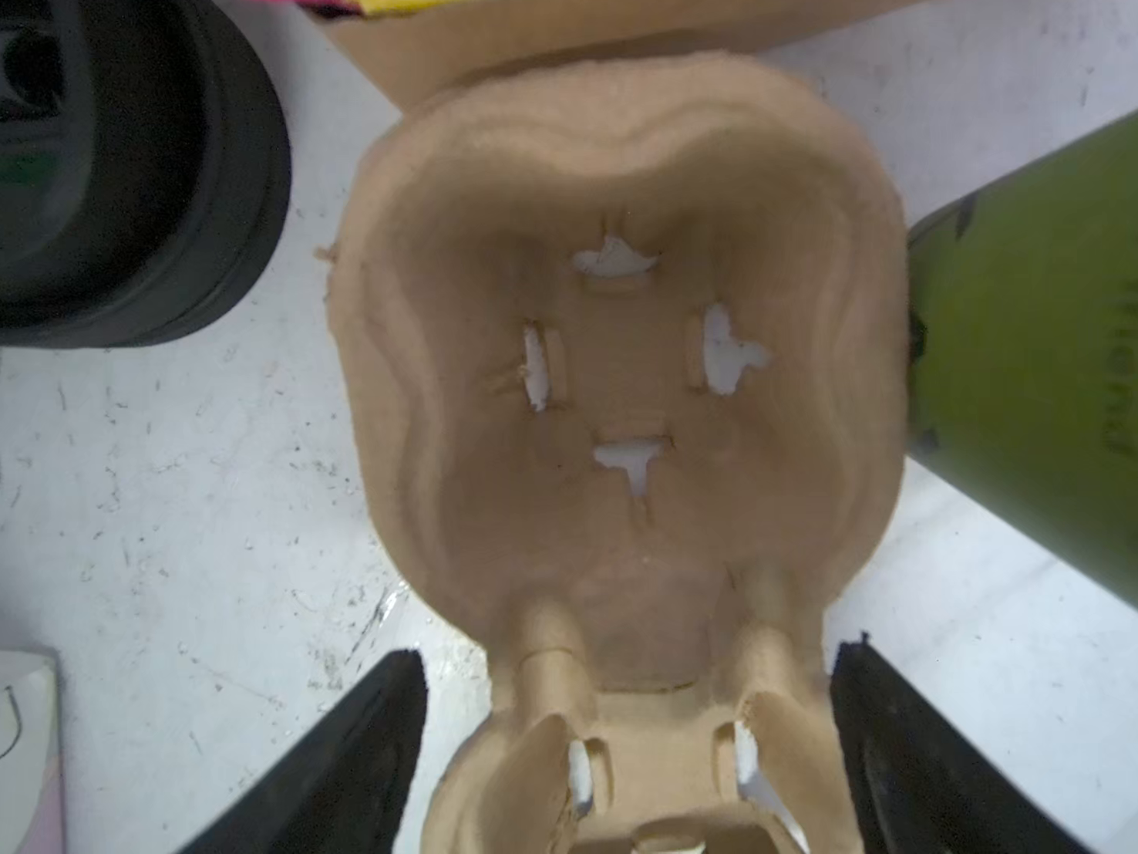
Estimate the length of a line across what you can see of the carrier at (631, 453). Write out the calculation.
True size ≈ 9.6 cm
Edges: (358, 453), (904, 453)
Apparent size = 904 − 358 = 546 px
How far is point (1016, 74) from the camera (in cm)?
13.9
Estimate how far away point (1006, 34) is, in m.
0.138
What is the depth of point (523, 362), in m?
0.126
